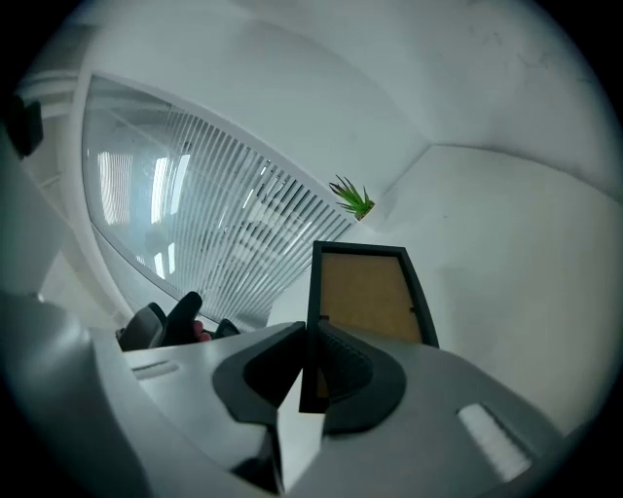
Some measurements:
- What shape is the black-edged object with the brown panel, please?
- It is rectangular.
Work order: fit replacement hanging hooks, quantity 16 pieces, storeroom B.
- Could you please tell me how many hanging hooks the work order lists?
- 16 pieces
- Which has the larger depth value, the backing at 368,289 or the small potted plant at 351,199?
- the small potted plant
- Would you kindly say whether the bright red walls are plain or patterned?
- The walls are white, not red.
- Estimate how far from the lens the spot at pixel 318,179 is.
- 363mm
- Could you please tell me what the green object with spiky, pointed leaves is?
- It is a small potted plant.
